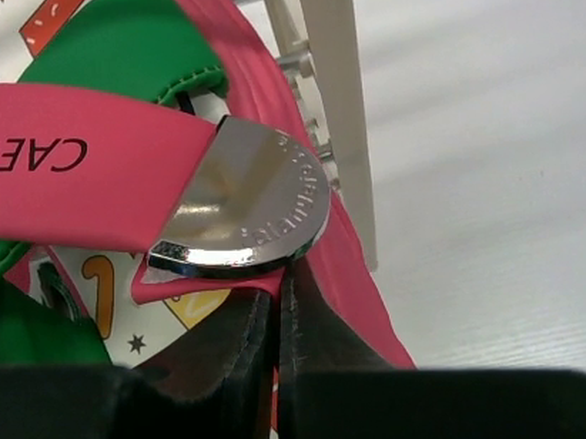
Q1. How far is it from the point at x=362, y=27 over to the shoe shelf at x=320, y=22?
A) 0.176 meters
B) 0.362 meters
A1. B

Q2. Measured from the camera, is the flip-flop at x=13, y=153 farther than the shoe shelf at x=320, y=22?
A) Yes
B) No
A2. B

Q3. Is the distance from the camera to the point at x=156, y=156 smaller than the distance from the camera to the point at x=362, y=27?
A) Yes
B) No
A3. A

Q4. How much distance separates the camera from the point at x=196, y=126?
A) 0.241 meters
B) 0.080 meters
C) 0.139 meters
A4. C

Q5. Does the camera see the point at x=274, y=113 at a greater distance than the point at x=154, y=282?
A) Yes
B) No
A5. A

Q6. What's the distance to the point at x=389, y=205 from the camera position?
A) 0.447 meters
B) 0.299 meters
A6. A

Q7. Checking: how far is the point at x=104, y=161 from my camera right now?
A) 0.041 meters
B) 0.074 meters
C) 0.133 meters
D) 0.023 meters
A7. C

